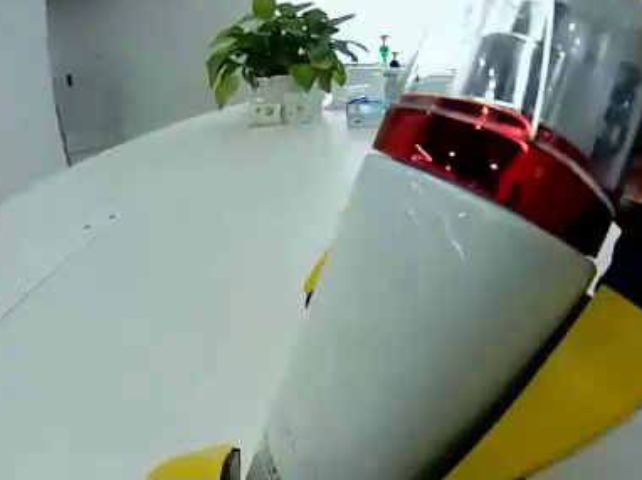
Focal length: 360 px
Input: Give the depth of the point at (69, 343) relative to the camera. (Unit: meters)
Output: Estimated at 0.192 meters.
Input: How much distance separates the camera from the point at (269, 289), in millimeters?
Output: It's roughly 236 millimeters from the lens.
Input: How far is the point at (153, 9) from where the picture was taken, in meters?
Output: Looks like 2.060 meters.
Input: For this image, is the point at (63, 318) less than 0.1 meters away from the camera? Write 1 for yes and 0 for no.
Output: 0
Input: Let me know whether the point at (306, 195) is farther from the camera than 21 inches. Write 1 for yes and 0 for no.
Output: 0
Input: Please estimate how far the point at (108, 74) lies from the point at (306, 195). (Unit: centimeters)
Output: It comes to 299.2 centimeters.
